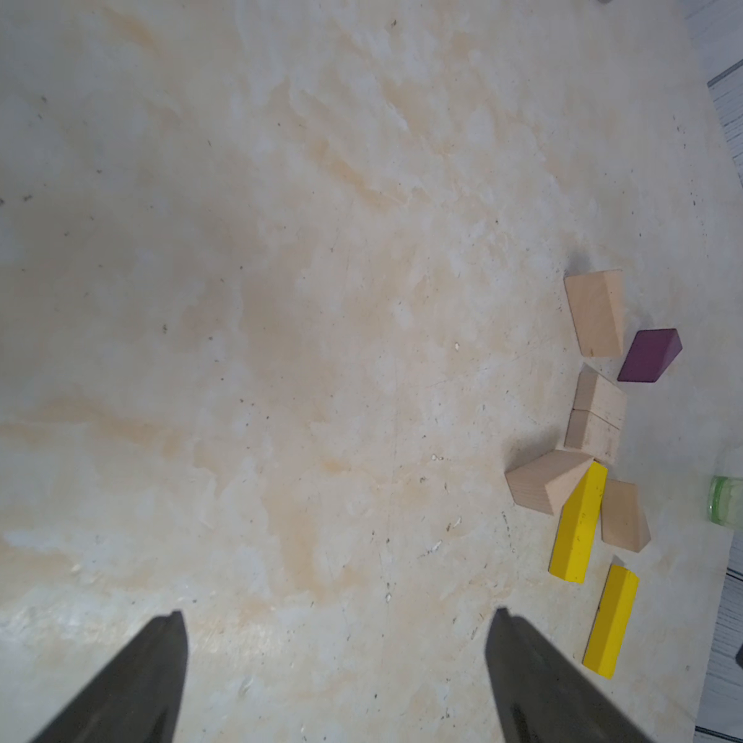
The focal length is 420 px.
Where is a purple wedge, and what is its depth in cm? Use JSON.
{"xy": [649, 356], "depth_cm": 36.5}
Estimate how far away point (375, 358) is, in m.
0.218
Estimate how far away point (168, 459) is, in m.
0.163
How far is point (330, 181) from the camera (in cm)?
19.6
